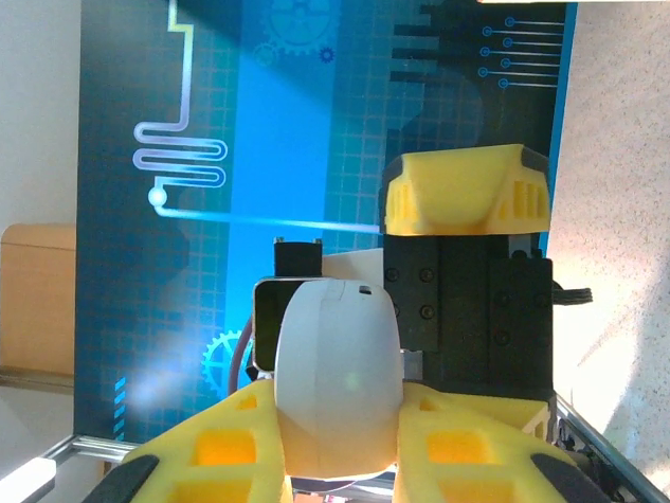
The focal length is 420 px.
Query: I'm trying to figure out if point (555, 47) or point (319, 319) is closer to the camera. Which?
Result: Point (319, 319)
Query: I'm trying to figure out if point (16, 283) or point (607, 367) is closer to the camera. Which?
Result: Point (607, 367)
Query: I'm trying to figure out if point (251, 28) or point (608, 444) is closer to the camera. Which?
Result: Point (608, 444)
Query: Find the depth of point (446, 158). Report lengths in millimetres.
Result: Approximately 113 mm
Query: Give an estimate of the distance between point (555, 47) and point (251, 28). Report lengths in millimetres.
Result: Approximately 575 mm
